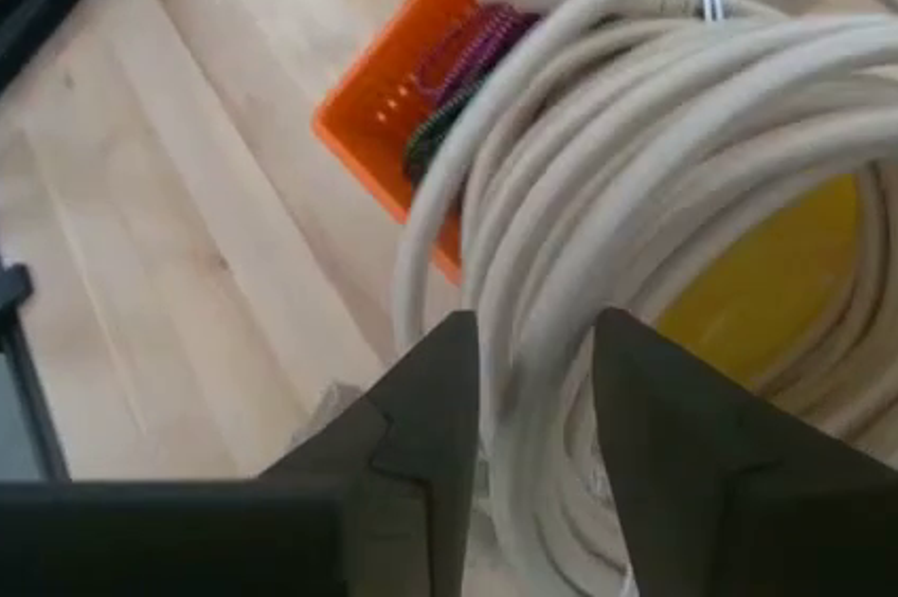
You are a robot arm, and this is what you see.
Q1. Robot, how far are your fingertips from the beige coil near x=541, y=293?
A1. 7 millimeters.

